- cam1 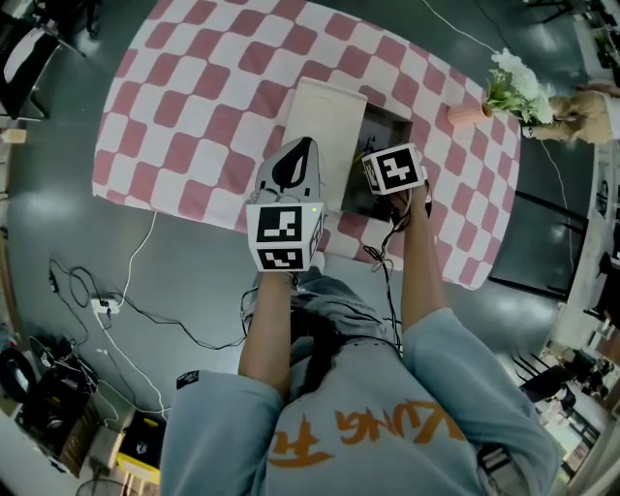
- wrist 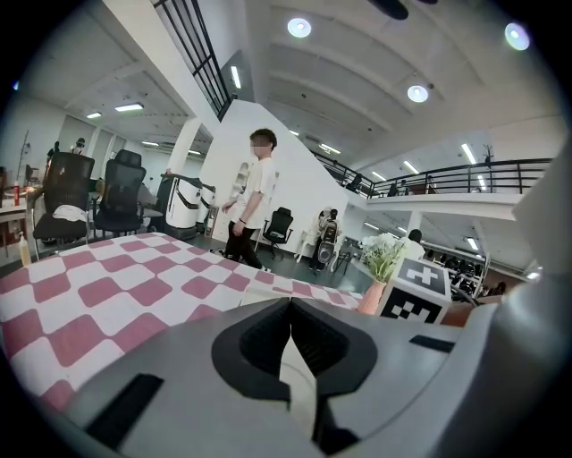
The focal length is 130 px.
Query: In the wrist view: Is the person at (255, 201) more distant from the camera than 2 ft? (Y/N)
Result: Y
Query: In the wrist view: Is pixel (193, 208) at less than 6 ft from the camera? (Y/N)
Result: N
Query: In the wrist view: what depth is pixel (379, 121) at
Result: 13.6 ft
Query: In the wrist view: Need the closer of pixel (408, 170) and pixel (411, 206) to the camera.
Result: Pixel (411, 206)
